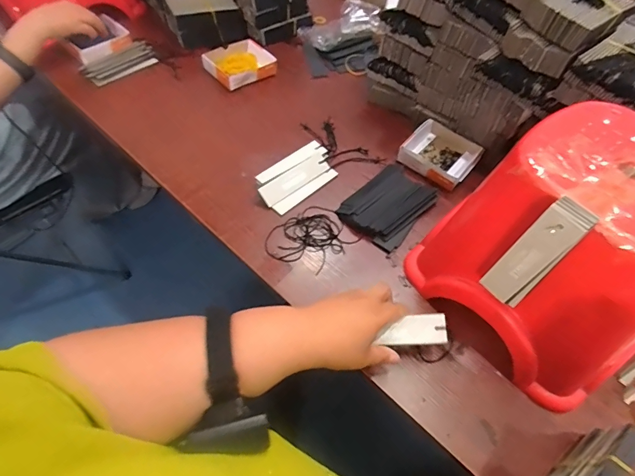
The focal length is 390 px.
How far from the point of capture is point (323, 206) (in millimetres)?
613

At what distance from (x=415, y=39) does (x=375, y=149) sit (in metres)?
0.19

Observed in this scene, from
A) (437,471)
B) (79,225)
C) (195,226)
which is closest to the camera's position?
(437,471)

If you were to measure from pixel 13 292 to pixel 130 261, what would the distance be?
0.37 meters

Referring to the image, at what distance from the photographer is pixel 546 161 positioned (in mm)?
373

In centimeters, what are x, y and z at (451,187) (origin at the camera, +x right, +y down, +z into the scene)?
(21.7, -8.2, 63.8)

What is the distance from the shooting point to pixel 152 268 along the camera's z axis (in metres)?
1.35

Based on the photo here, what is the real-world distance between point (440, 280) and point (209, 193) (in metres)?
0.36

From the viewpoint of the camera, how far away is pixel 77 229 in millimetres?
1136

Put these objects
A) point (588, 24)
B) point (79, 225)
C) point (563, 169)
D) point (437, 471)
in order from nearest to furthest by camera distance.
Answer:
point (563, 169), point (588, 24), point (437, 471), point (79, 225)

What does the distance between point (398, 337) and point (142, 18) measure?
880mm

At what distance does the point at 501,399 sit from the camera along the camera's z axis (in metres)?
0.46

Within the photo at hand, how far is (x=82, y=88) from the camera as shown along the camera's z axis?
72.8cm

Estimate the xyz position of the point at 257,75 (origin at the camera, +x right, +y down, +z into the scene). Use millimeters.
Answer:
(-118, -320, 777)

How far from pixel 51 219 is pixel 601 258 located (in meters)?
1.09

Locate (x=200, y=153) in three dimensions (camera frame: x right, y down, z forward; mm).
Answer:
(-198, -144, 668)

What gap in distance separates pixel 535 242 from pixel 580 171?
8.9cm

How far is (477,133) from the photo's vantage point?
656mm

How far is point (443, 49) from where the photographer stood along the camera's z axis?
2.109 feet

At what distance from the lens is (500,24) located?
57.1 centimetres

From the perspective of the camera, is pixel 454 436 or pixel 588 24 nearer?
pixel 454 436

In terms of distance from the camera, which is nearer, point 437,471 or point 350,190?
point 350,190

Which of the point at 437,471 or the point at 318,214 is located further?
the point at 437,471
